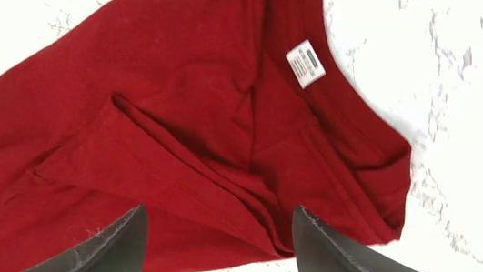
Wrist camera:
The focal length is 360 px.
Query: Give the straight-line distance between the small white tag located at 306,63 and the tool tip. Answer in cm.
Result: approx. 14.3 cm
